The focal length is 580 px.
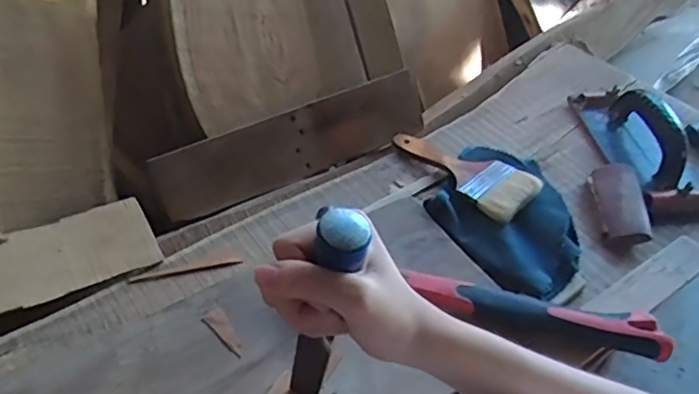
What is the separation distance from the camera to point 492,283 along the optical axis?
0.546 metres

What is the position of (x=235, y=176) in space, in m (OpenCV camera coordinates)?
(-0.133, -0.024, 0.675)

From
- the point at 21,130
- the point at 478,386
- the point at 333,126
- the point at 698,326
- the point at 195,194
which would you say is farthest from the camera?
the point at 698,326

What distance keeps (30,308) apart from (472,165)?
46.7cm

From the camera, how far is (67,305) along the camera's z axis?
52.9 centimetres

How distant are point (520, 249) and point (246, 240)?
0.278 metres

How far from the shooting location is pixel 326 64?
0.737 meters

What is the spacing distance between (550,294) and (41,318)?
0.469m

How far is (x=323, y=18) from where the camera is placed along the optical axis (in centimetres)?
72.3

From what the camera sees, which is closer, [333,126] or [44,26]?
[44,26]

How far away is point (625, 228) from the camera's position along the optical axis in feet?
2.003

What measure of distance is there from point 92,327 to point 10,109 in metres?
0.233

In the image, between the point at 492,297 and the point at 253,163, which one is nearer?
the point at 492,297

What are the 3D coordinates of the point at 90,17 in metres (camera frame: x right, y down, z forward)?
(-0.276, -0.191, 0.619)

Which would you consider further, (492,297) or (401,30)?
(401,30)

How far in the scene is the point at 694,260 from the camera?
0.595 m

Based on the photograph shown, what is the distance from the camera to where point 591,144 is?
2.403 ft

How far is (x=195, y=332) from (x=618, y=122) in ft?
1.921

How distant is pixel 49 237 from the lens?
0.566 metres

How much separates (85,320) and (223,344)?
13.3 cm

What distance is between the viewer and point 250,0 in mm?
684

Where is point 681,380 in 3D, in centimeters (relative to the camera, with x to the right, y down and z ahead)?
(48.7, 27.0, 85.3)

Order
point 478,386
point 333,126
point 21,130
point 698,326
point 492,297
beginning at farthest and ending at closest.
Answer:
point 698,326 → point 333,126 → point 21,130 → point 492,297 → point 478,386
